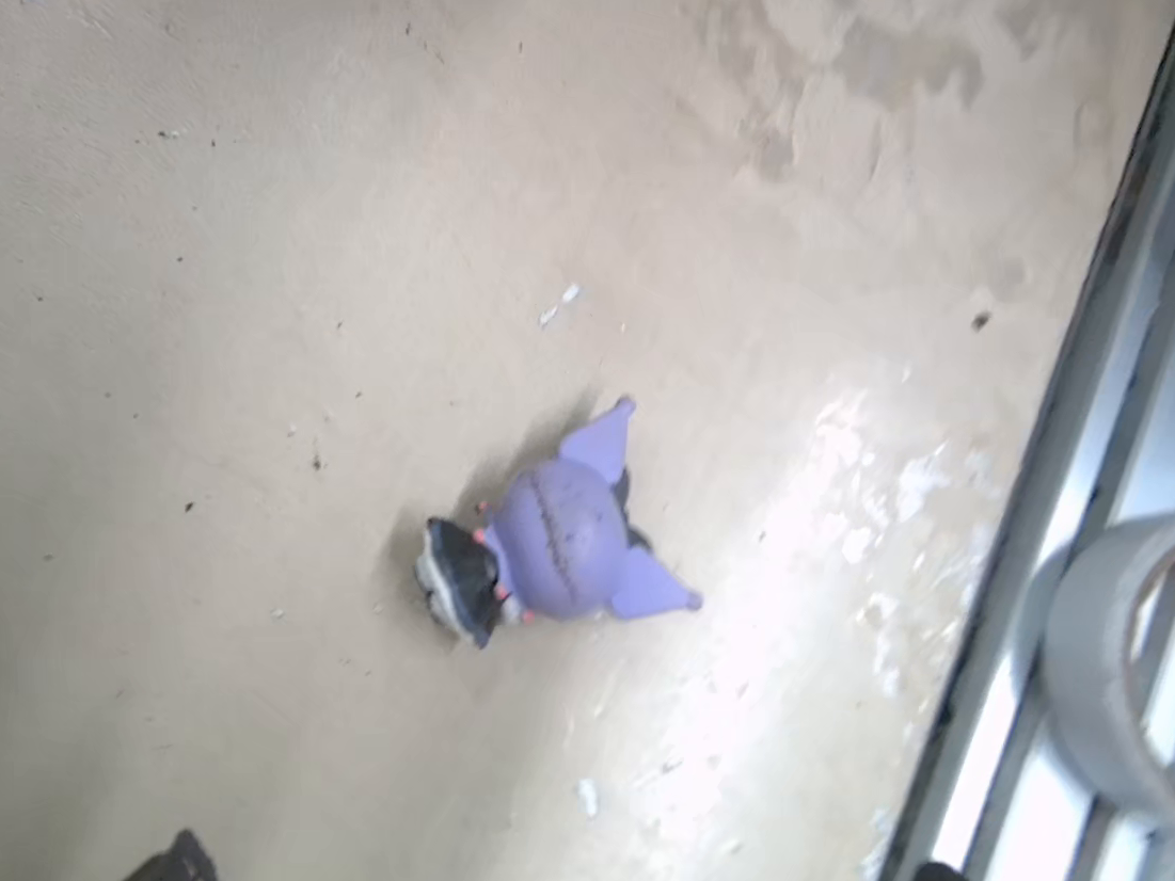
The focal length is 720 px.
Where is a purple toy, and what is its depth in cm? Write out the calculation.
Location: (562, 560)
Edges: (421, 586), (627, 515)
Apparent size = sqrt((627 - 421)^2 + (586 - 515)^2) = 218 px
Real size: about 5.2 cm
Depth = focal length * real size / apparent size = 720 * 5.2 / 218 = 17.2 cm
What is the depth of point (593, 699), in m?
0.196
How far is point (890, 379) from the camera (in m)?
0.213
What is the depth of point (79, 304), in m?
0.194
